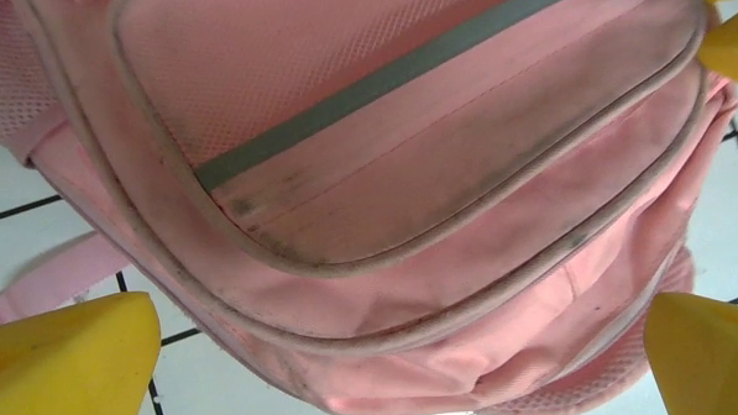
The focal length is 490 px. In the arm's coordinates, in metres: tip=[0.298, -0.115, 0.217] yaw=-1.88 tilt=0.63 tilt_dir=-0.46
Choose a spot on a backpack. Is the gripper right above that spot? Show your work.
Backpack: at (386, 105)
Where the gripper would land: (375, 276)
Gap right in the picture ≈ 0.003 m
Gap up in the picture ≈ 0.059 m
Picture right, in the arm's axes = (cos(yaw), sin(yaw)) = (cos(-1.88), sin(-1.88)) = (-0.304, -0.953)
Picture up, in the arm's axes = (-sin(yaw), cos(yaw)) = (0.953, -0.304)
Move = gap right · picture right + gap up · picture up = 0.003 · (-0.304, -0.953) + 0.059 · (0.953, -0.304) = (0.055, -0.021) m
Goal = tip + move = (0.298, -0.115) + (0.055, -0.021) = (0.353, -0.136) m
Distance to move = √(0.055² + (-0.021)²) = 0.059 m
Lined up (within 0.02 m)? 0.059 ≥ 0.02, so no
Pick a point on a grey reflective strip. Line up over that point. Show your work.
Grey reflective strip: at (476, 31)
Where the gripper would land: (375, 276)
Gap right in the picture ≈ 0.038 m
Gap up in the picture ≈ 0.089 m
Picture right, in the arm's axes = (cos(yaw), sin(yaw)) = (cos(-1.88), sin(-1.88)) = (-0.304, -0.953)
Picture up, in the arm's axes = (-sin(yaw), cos(yaw)) = (0.953, -0.304)
Move = gap right · picture right + gap up · picture up = 0.038 · (-0.304, -0.953) + 0.089 · (0.953, -0.304) = (0.073, -0.063) m
Goal = tip + move = (0.298, -0.115) + (0.073, -0.063) = (0.371, -0.178) m
Distance to move = √(0.073² + (-0.063)²) = 0.096 m
Lined up to begin with (within 0.02 m)? 0.096 ≥ 0.02, so no
